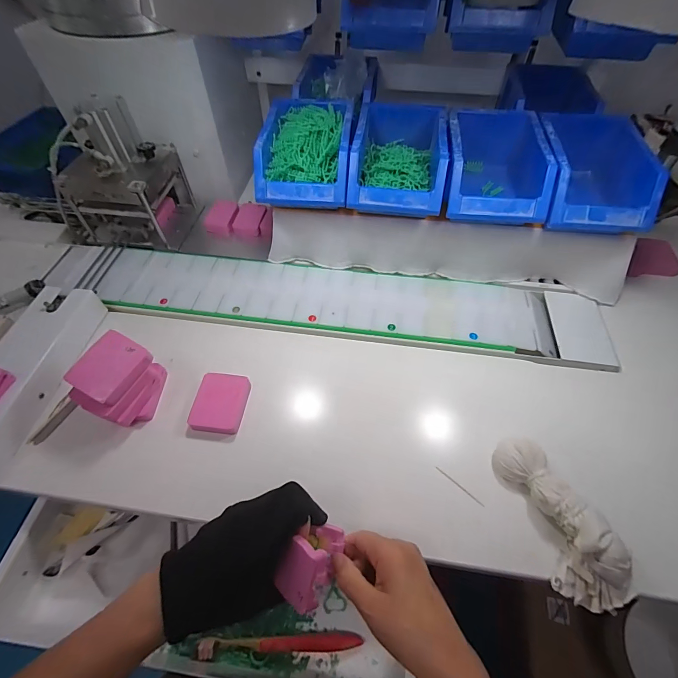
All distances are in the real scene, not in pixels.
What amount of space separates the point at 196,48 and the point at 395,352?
2.020 feet

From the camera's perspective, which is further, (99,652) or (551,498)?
(551,498)

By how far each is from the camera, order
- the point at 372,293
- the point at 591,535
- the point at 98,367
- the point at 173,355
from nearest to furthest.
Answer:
the point at 591,535, the point at 98,367, the point at 173,355, the point at 372,293

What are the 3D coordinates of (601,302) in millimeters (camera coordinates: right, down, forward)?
(400, -55, 537)

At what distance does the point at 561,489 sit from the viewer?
0.35 metres

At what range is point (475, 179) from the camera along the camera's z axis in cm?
54.2

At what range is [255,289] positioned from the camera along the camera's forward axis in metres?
0.54

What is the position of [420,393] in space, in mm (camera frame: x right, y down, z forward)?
(177, 119, 770)

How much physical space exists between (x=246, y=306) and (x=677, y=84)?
3.056 ft

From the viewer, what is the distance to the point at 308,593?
0.854 ft

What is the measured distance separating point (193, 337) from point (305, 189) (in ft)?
0.87

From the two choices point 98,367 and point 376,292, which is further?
point 376,292

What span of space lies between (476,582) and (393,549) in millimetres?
477

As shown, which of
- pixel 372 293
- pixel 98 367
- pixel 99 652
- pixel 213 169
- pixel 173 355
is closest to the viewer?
pixel 99 652

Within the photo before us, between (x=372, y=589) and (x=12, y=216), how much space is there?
89.0 cm

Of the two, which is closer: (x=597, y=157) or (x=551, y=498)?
(x=551, y=498)

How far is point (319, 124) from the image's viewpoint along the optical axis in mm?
487

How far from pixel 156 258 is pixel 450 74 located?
631 millimetres

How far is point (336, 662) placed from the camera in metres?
0.39

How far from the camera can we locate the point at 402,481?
30.16 inches

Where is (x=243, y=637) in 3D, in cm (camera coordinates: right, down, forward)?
(-10.9, 34.2, 40.5)

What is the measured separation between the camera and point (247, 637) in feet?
1.32

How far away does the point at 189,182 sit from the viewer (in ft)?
2.13
